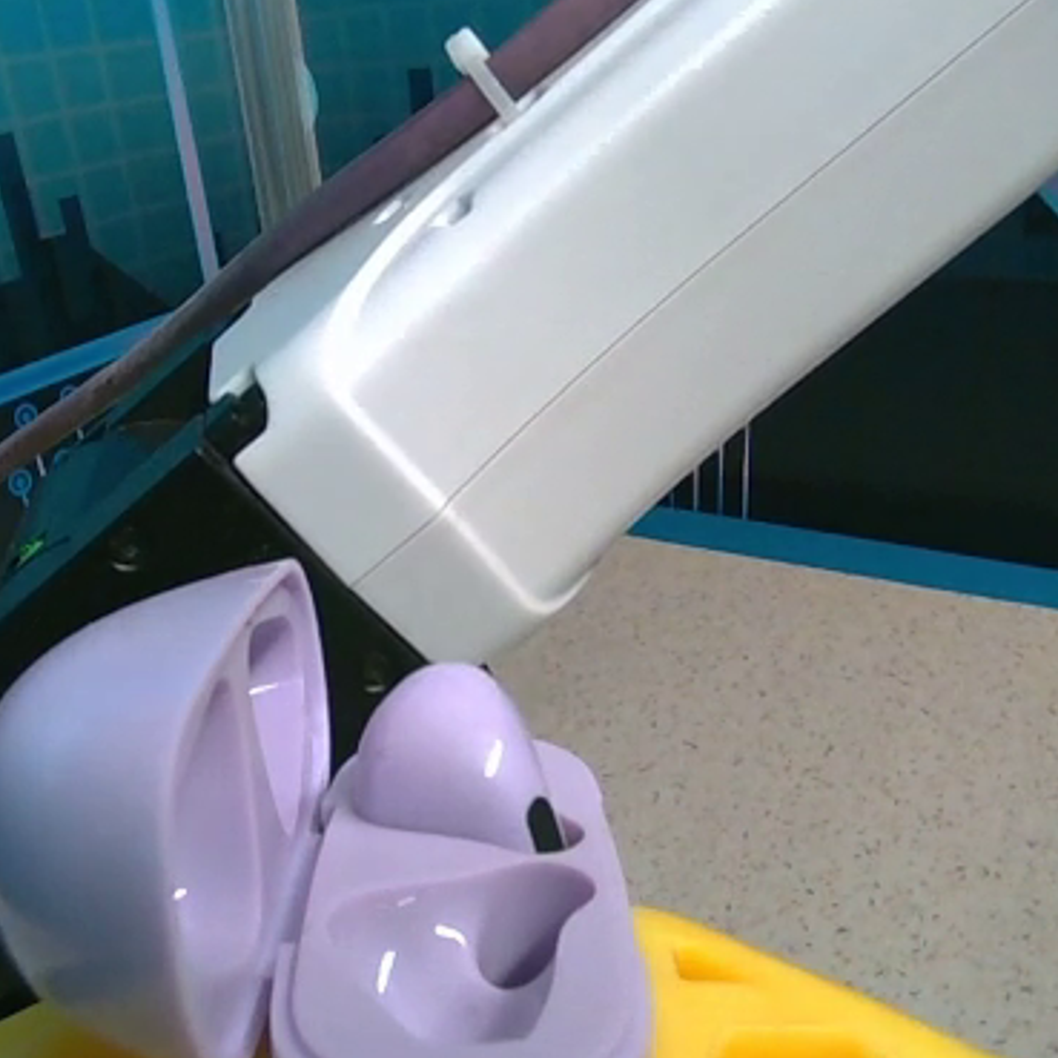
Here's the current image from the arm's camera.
### If the lid is struck on the side facing away from the seated earbud near x=445, y=766, which way does it get knocked from the camera's view, right or left?
Right.

### Reading the image from its left edge, does the seated earbud near x=445, y=766 come later than the lid?
Yes.

